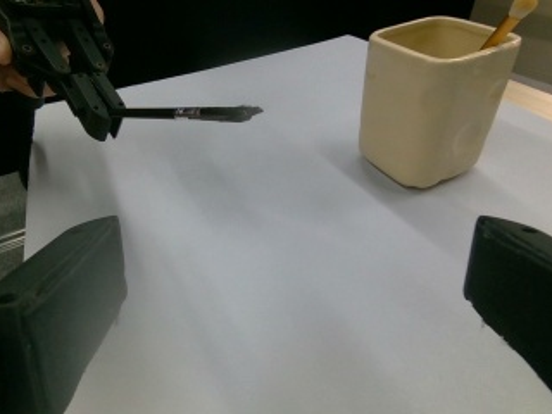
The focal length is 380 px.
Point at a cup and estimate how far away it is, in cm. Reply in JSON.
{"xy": [435, 80], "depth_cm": 24.5}
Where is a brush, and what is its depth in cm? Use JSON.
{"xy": [513, 19], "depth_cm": 23.2}
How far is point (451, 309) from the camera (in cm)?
22.6
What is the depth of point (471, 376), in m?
0.20
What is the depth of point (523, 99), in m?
0.46
